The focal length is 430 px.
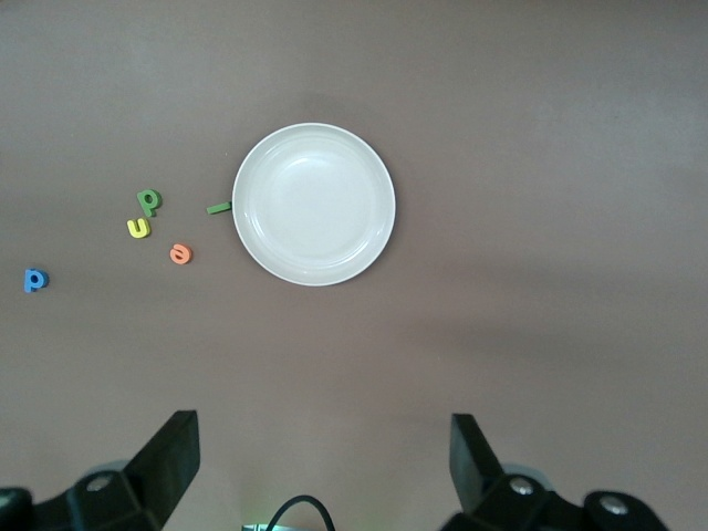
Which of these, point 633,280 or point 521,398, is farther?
point 521,398

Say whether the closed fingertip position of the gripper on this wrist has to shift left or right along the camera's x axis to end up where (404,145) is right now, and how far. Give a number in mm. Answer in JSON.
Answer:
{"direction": "right", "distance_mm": 69}

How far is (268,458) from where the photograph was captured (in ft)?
2.09

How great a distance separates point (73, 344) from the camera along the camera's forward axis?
1.984ft

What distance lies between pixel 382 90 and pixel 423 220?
0.540 ft

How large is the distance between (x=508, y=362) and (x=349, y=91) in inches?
16.07

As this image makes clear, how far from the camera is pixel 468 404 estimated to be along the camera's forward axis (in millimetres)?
598

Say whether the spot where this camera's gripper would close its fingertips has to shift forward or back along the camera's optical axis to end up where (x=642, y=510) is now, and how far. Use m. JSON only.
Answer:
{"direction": "back", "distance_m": 0.070}

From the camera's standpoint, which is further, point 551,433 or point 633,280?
point 551,433

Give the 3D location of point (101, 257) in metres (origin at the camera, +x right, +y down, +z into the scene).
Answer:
(-0.343, -0.014, 0.571)

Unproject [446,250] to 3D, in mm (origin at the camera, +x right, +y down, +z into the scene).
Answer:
(115, -21, 550)

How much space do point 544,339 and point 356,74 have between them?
1.366ft

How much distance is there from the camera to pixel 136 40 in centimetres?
50.1

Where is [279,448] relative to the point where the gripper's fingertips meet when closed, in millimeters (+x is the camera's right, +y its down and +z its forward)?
(-104, 209, 468)

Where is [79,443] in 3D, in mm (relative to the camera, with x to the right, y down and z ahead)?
(-424, 269, 647)

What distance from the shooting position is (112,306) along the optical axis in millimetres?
589

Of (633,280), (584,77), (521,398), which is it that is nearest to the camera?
(584,77)

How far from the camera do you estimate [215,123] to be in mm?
523

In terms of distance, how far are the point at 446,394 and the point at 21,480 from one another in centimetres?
67.4

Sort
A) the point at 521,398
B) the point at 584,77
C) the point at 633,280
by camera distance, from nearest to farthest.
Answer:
the point at 584,77, the point at 633,280, the point at 521,398

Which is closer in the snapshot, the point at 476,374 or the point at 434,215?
the point at 434,215

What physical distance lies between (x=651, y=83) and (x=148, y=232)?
0.64 meters

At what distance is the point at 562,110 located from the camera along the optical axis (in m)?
0.51

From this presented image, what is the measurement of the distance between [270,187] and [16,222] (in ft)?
1.14

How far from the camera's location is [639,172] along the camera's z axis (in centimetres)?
51.9

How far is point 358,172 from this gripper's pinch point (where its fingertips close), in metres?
0.40

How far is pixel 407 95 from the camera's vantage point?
50.8 centimetres
